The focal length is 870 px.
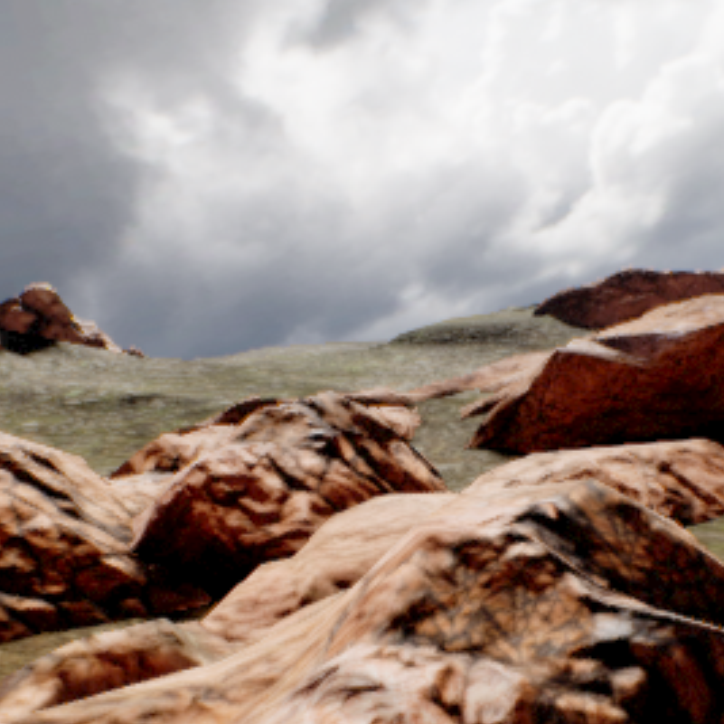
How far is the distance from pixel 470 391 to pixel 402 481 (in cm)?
2798

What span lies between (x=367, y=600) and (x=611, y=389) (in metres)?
33.2

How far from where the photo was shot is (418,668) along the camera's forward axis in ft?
42.4

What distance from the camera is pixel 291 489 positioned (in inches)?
1384

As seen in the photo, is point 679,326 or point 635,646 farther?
point 679,326

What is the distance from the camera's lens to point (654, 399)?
152ft

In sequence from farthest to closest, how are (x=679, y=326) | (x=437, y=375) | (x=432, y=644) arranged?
(x=437, y=375) > (x=679, y=326) > (x=432, y=644)

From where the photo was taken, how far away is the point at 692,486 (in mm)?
34778

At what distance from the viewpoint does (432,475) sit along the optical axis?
41839mm

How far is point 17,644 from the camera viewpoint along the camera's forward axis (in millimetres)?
28072

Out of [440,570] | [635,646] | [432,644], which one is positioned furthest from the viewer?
[440,570]

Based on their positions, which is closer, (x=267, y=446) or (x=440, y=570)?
(x=440, y=570)

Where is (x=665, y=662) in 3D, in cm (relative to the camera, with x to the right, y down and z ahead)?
(474, 469, 1265)

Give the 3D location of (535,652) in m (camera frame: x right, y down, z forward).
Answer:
(2.79, 4.68, 13.20)

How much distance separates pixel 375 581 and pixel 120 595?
16593 millimetres

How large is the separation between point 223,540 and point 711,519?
19365mm

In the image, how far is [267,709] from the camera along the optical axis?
15.2 metres

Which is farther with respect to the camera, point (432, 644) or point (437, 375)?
point (437, 375)

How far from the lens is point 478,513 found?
58.8ft

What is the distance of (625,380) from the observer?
45.9 m

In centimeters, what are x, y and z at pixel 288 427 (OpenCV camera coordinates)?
(-321, 316, 3901)

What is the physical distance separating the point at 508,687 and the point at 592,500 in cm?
642

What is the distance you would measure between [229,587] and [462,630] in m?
19.3
